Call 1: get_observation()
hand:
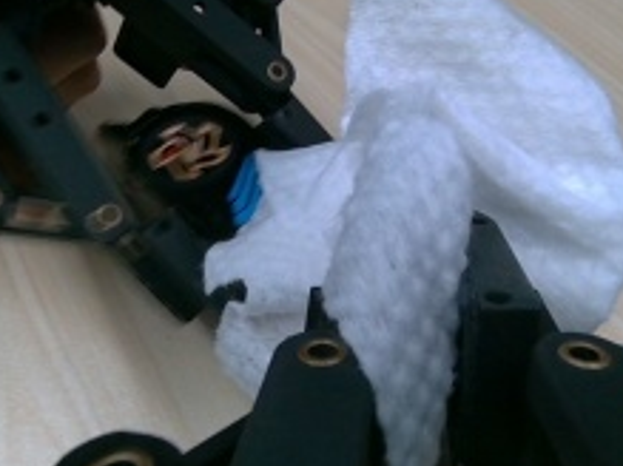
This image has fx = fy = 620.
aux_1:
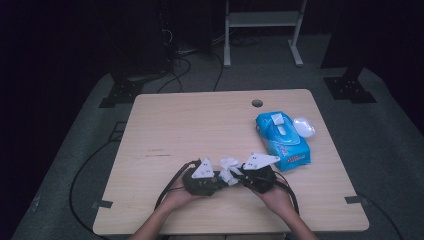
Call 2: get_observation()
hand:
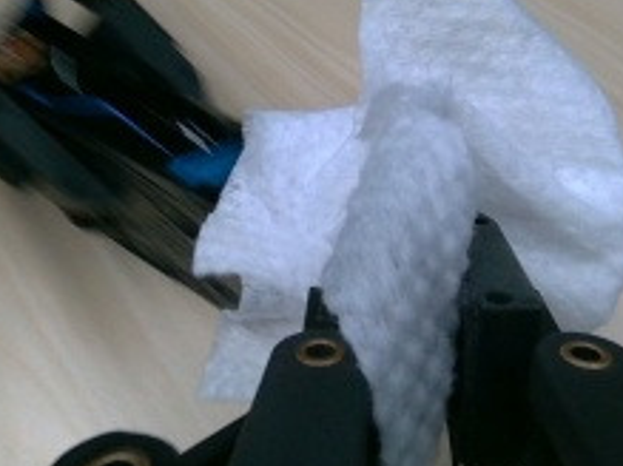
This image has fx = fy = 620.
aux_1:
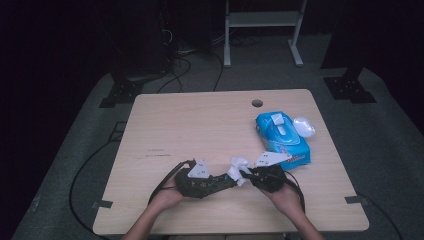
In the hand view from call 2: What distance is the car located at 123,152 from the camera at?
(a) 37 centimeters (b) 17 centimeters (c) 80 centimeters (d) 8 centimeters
b
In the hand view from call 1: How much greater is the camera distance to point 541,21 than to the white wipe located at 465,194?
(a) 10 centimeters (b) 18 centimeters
b
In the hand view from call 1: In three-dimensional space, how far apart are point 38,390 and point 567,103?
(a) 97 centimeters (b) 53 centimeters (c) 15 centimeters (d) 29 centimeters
c
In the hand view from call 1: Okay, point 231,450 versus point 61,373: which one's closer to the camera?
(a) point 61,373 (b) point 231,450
b
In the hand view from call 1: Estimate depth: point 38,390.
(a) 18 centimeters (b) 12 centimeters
a
